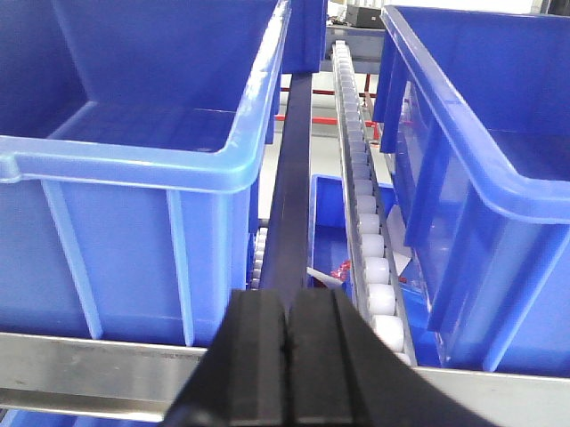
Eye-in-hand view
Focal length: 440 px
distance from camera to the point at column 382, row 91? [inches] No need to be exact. 25 in
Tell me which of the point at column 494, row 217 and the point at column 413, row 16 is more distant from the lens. the point at column 413, row 16
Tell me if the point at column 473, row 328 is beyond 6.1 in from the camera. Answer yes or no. yes
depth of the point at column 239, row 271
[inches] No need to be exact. 12 in
